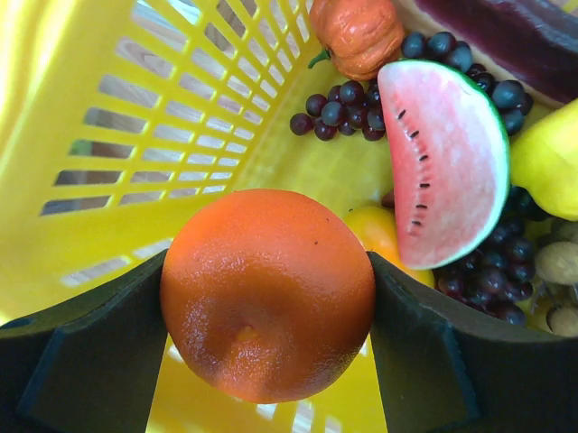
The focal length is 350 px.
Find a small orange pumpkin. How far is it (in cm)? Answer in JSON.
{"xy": [359, 32], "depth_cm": 25.1}
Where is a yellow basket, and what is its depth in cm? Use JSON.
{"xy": [145, 110], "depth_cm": 18.1}
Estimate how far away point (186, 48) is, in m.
0.183
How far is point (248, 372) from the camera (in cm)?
10.5
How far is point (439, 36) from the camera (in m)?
0.265
